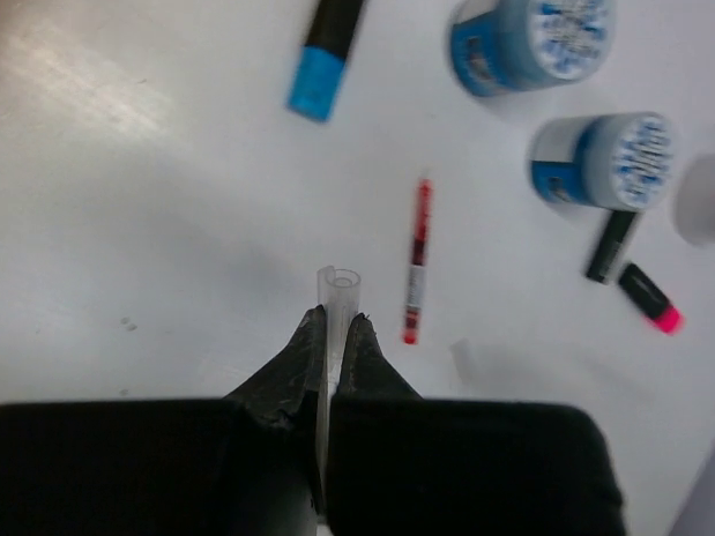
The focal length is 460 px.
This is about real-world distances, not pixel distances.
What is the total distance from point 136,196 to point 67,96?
0.177 feet

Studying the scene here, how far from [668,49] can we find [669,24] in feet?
0.060

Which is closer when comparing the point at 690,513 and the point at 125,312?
the point at 125,312

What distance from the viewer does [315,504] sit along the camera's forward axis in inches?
3.33

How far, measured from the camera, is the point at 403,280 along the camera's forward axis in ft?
1.039

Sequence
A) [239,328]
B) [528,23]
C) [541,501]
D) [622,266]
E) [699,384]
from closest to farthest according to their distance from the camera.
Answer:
[541,501]
[528,23]
[239,328]
[622,266]
[699,384]

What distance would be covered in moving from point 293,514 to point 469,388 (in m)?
0.320

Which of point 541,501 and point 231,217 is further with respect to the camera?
point 231,217

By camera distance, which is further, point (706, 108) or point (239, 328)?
point (706, 108)

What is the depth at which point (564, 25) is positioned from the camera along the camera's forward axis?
0.243 meters

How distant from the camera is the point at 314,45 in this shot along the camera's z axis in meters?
0.244

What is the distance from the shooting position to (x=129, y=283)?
0.242 metres

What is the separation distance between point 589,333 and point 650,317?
0.075m

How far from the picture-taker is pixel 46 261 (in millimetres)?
224

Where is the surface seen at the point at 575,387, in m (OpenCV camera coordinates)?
(0.208, 0.114, 0.427)

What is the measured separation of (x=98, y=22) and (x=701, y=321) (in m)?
0.607

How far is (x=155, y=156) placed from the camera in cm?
23.5

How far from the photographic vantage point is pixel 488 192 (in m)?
0.332

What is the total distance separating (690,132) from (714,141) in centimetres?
4.2

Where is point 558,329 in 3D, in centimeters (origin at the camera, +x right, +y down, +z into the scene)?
(17.8, 5.5, 39.8)

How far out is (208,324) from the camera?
265 millimetres

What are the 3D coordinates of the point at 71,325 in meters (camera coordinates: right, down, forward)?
(-0.149, 0.030, 0.234)

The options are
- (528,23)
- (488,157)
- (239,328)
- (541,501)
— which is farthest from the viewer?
(488,157)
